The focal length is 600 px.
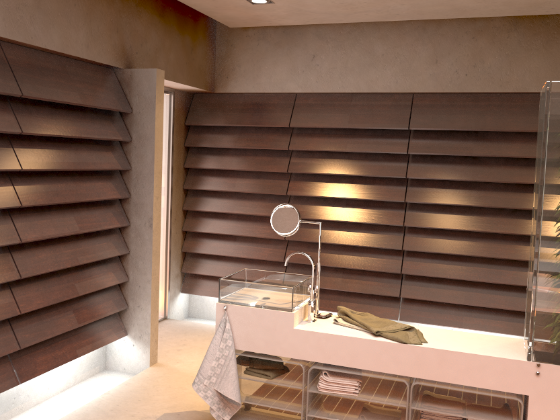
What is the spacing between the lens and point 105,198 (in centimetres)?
375

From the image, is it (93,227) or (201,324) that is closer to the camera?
(93,227)

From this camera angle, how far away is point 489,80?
4460 mm

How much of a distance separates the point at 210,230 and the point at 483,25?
109 inches

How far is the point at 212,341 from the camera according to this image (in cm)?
304

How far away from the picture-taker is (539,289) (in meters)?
2.56

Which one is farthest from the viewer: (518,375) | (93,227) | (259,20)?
(259,20)

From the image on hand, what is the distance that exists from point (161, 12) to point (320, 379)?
9.48 ft

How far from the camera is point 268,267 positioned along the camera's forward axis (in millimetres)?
5159

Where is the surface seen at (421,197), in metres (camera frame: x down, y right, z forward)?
(-0.10, 1.10, 4.64)

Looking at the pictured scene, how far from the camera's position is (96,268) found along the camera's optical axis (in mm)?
3822

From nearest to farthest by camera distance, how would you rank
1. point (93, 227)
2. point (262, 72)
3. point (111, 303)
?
point (93, 227) → point (111, 303) → point (262, 72)

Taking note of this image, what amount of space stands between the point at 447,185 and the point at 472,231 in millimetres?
404

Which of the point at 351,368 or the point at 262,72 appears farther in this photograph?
the point at 262,72

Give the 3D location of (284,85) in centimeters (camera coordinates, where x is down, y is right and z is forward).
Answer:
(-105, 3, 502)

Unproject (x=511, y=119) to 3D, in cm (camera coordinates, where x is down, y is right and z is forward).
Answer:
(-67, 171, 439)

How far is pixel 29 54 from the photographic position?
326 cm

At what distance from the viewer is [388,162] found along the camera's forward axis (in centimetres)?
474

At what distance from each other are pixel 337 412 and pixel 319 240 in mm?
875

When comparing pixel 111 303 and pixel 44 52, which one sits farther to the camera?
pixel 111 303

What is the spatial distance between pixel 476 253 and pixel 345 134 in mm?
1391

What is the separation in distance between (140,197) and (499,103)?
2.73 meters

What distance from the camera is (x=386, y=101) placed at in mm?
4779
